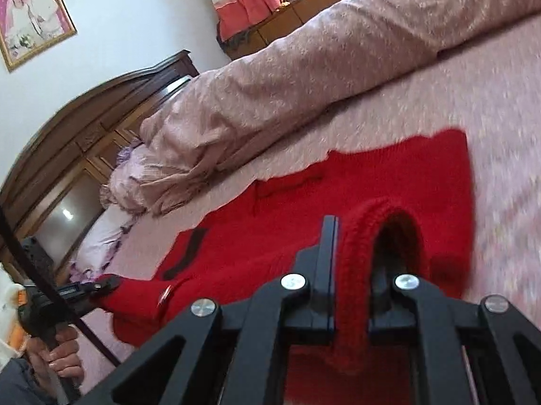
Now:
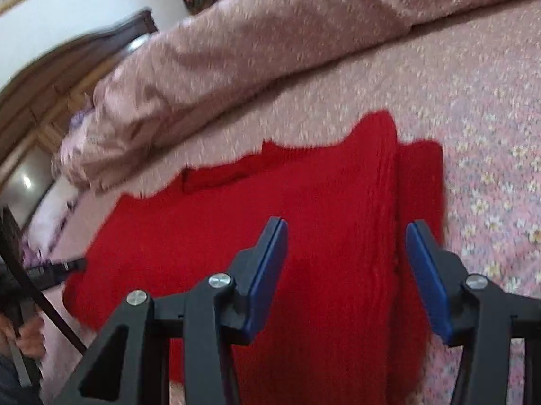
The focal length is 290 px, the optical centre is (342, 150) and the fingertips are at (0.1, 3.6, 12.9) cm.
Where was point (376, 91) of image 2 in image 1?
[415, 105]
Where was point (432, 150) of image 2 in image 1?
[459, 136]
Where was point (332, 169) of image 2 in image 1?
[389, 167]
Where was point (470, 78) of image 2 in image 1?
[485, 87]
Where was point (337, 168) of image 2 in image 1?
[394, 166]
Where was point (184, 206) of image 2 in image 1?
[257, 213]
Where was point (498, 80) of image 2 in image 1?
[507, 86]
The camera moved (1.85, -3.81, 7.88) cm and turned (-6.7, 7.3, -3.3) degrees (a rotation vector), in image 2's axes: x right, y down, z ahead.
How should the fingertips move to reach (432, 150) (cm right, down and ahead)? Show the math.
In image 1: (459, 136)
Lens distortion: small
Without the rotation = (459, 136) rotated by (6.7, -7.3, 3.3) degrees = (420, 108)
Parallax in y = 108 - 150 = -42 px
Pixels from centre = 108 - 150 = -42 px
Depth = (focal length × move down - pixels from centre × move ahead) / parallax = (290 × (-3.81) - (-42) × 7.88) / (-42) = (-1104.9 - (-330.96)) / (-42) = -773.94 / (-42) = 18.4 cm
Right of the camera = (x - centre x) × depth / focal length = (432 - 342) × 18.4 / 290 = 5.7 cm
Down from the camera = (y - centre y) × depth / focal length = (150 - 150) × 18.4 / 290 = 0.0 cm
Offset = (right, down, depth) - fingertips = (5.7, 0.0, 18.4) - (0.1, 3.6, 12.9) = (5.6, -3.6, 5.5) cm
Is that point where the fingertips would close? no
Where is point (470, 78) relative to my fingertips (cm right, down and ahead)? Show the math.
In image 1: (485, 87)
Lens distortion: too large to triangulate
Depth ≈ 25.4 cm
Right of the camera ≈ 12.3 cm
Down from the camera ≈ -7.0 cm
Offset = (right, down, depth) - fingertips = (12.3, -7.0, 25.4) - (0.1, 3.6, 12.9) = (12.2, -10.6, 12.5) cm
Is that point where the fingertips would close? no
